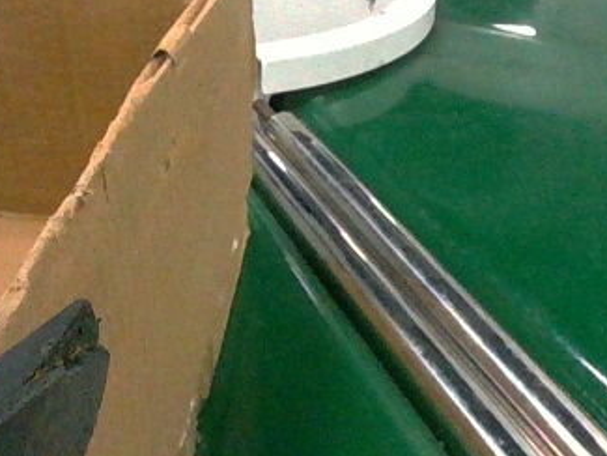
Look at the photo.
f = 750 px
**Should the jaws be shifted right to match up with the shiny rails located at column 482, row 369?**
yes

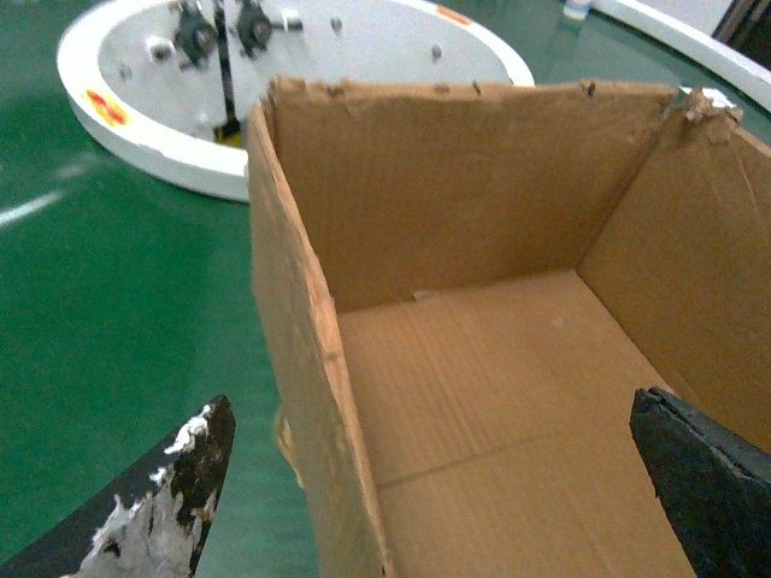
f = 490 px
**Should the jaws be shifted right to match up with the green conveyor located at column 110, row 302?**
no

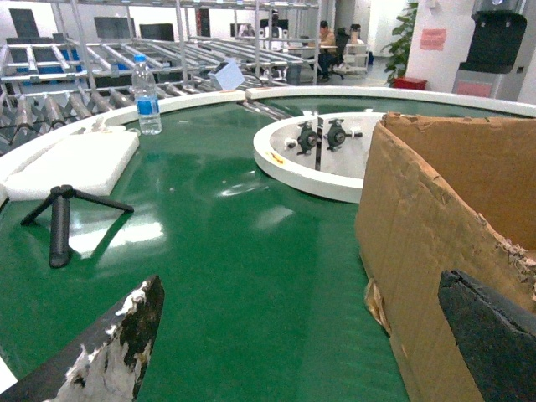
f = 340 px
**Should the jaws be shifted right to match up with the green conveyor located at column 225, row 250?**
no

